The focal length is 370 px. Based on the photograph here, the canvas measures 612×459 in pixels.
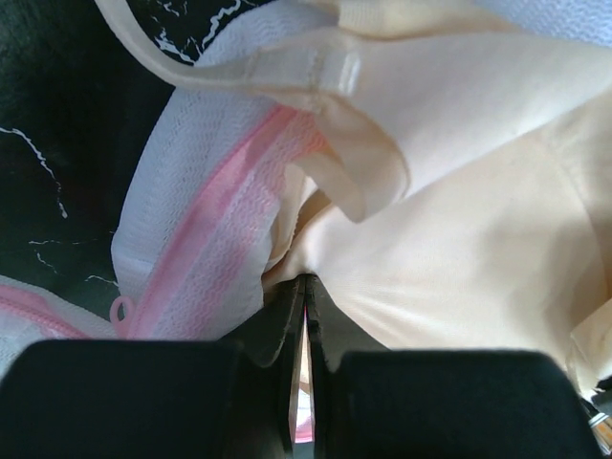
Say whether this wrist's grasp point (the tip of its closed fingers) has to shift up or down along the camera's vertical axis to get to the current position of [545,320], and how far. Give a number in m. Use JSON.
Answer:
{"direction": "down", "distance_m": 0.026}

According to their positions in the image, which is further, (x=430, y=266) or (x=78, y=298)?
(x=430, y=266)

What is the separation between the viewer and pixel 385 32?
0.305ft

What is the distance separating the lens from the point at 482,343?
186mm

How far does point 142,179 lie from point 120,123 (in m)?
0.015

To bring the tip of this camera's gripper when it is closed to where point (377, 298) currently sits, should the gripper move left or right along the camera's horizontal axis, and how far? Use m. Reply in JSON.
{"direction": "right", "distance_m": 0.030}

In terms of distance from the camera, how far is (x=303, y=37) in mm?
88

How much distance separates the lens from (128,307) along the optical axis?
0.112 meters

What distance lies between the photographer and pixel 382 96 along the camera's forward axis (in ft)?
0.318

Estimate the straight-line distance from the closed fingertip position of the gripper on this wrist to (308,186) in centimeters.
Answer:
5.1

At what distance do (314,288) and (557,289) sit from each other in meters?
0.131

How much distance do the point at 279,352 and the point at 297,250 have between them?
58 mm

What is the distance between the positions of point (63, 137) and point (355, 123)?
71 millimetres

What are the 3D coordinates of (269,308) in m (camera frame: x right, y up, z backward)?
(-0.011, -0.021, -0.105)

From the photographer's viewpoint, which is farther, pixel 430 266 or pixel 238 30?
pixel 430 266

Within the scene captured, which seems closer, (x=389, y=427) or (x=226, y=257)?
(x=389, y=427)

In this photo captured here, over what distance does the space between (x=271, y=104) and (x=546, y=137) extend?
3.93 inches

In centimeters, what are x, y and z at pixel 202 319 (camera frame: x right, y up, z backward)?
(-2.8, -2.3, -9.8)

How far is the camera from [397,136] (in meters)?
0.101

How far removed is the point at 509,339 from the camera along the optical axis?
190 mm

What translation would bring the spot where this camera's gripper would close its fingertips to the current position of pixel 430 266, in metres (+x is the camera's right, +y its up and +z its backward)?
(0.051, 0.006, 0.000)

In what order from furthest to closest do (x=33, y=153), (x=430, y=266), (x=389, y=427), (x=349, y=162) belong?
(x=430, y=266), (x=349, y=162), (x=33, y=153), (x=389, y=427)

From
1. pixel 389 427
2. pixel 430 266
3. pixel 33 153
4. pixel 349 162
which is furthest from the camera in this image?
pixel 430 266

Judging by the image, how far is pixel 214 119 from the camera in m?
0.090

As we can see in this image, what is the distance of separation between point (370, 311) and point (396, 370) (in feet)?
0.412

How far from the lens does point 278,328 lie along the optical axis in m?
0.090

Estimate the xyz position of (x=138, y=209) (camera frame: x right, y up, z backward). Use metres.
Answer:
(-0.046, 0.006, -0.101)
